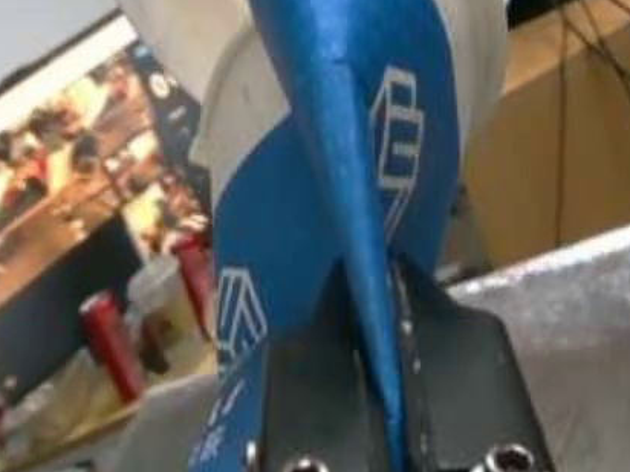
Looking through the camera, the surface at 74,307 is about 1258 millimeters away.
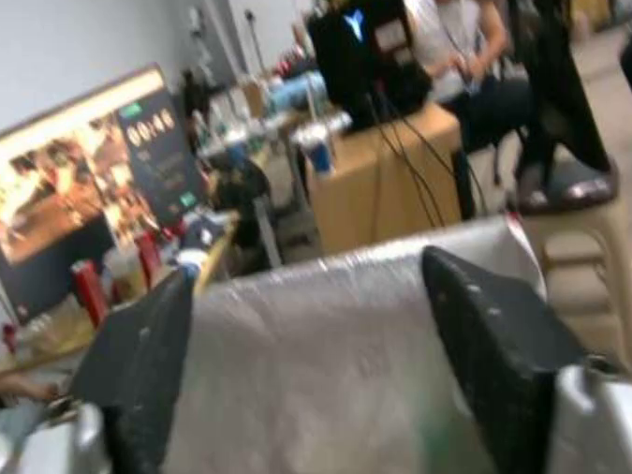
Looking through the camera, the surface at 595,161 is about 1491 millimeters away.
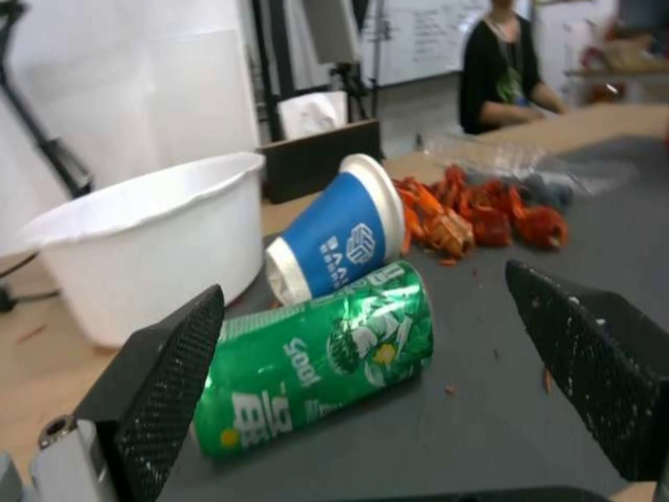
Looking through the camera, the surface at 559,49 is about 2638 millimeters away.
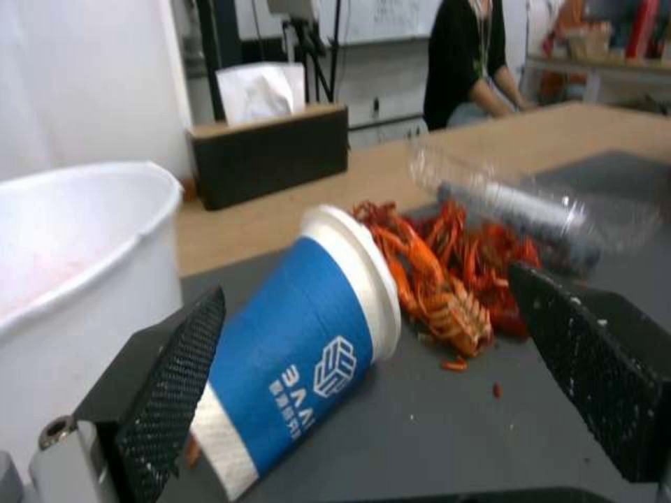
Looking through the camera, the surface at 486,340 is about 238 millimeters away.
